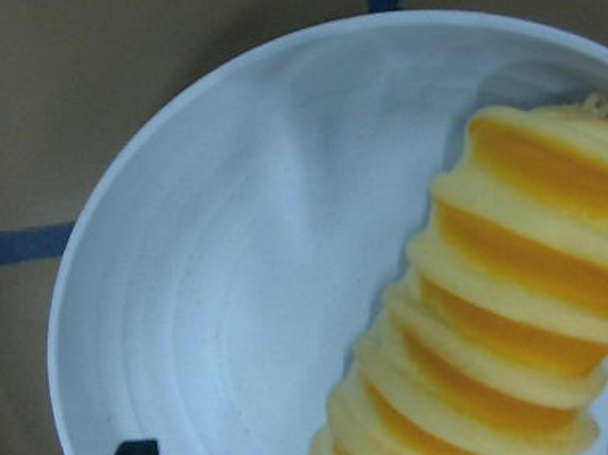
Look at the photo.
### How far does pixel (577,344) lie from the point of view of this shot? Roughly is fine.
The photo places pixel (577,344) at a depth of 16 cm.

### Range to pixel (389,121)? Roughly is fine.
The photo places pixel (389,121) at a depth of 19 cm.

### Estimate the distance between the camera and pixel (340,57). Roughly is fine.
In camera coordinates, pixel (340,57) has a depth of 18 cm.

